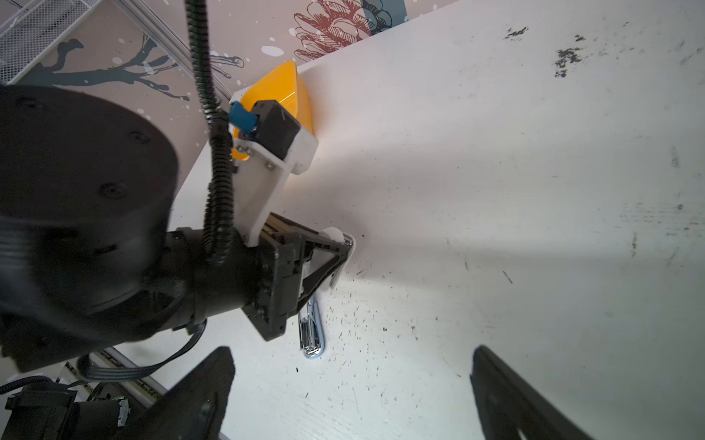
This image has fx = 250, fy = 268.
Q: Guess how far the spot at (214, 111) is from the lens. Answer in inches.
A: Somewhere near 5.8 inches.
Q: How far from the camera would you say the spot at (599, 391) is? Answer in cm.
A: Estimated at 18.0 centimeters.
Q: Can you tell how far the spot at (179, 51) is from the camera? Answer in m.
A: Looks like 0.718 meters.
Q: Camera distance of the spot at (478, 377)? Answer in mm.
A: It's about 90 millimeters away.
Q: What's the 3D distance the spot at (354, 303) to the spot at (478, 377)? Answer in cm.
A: That's roughly 21.5 centimeters.
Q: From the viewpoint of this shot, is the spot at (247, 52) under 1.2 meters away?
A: Yep.
